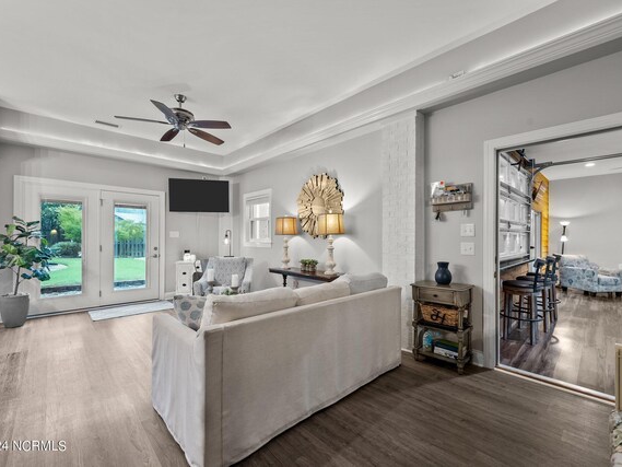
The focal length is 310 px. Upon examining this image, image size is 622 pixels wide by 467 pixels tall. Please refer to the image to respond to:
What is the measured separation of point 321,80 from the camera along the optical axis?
3.56 meters

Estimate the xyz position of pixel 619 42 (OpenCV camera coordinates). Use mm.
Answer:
(2167, -1343, 2123)

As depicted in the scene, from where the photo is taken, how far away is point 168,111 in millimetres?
3276

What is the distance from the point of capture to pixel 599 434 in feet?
6.32

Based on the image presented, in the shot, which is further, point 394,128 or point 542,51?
point 394,128

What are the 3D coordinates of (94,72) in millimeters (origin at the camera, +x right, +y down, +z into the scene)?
(-2318, -1726, 3388)

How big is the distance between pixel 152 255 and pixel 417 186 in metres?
5.10

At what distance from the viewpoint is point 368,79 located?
139 inches

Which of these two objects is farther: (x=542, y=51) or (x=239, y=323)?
(x=542, y=51)

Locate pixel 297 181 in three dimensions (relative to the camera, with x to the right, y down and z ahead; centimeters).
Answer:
(-21, -86, 510)

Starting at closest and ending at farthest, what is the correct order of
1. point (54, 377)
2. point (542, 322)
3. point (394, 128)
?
1. point (54, 377)
2. point (394, 128)
3. point (542, 322)

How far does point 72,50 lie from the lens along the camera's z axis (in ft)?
9.84

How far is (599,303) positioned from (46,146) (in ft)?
30.9

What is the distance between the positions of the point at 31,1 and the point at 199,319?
2719mm

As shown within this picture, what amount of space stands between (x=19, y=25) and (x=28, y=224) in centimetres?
273

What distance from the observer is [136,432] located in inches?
79.4

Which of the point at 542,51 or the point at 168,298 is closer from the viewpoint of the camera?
the point at 542,51

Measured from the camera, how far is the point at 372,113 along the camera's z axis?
359 centimetres

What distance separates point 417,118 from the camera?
10.8 ft

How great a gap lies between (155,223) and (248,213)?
1.77 metres

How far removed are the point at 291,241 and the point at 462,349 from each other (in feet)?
10.4

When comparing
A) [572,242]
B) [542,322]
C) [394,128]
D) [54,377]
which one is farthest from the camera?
[572,242]

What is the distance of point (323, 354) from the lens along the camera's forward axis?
222 cm
